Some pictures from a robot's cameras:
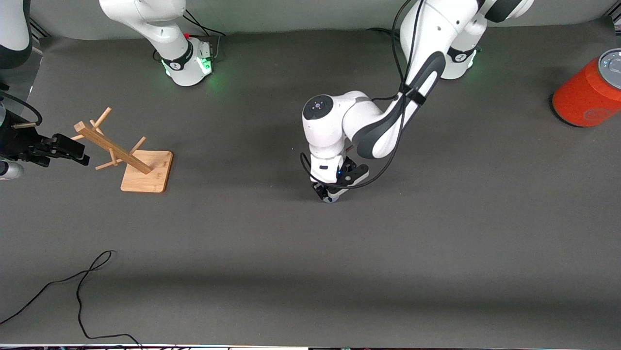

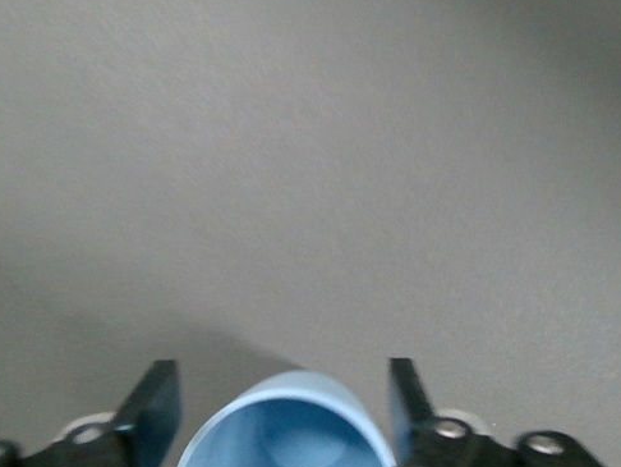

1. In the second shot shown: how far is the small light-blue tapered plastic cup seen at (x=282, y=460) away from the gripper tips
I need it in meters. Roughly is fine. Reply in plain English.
0.12 m from the fingertips.
